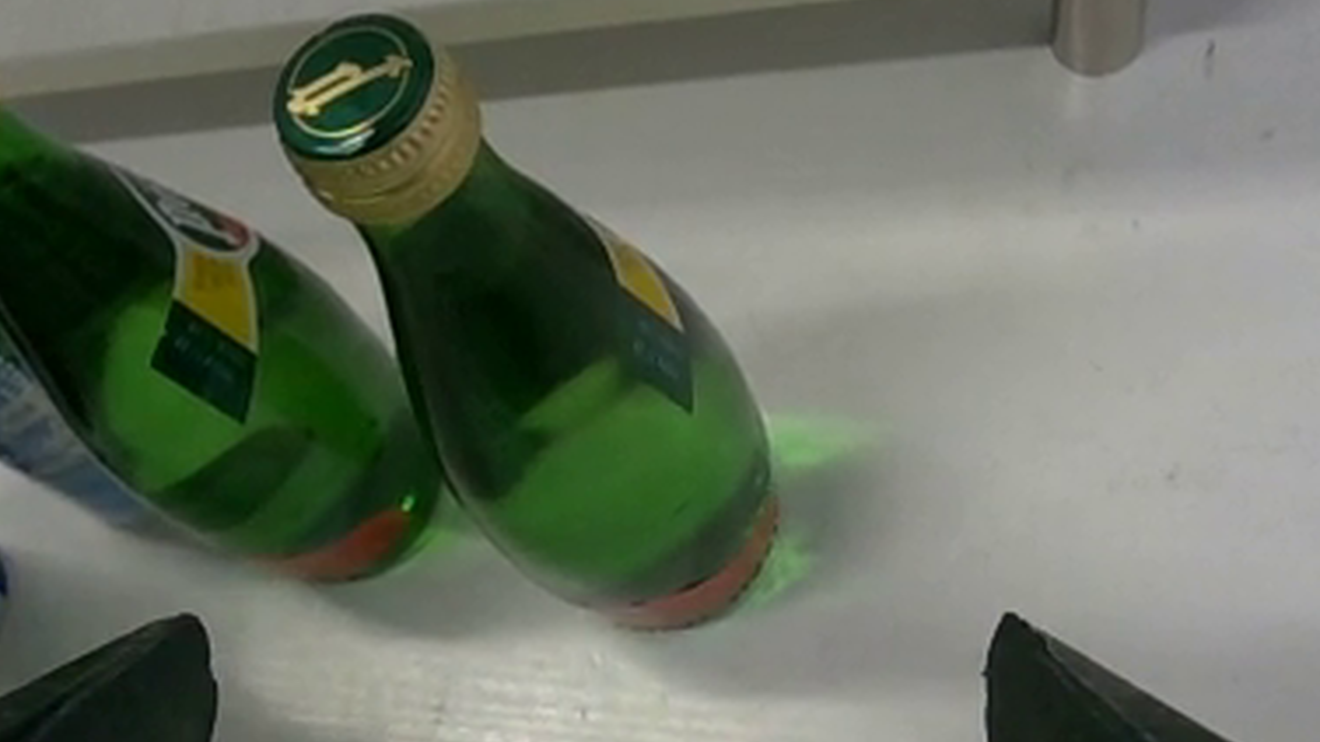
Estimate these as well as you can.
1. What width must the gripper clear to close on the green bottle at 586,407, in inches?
about 1.9 inches
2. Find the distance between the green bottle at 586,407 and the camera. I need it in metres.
about 0.249 metres
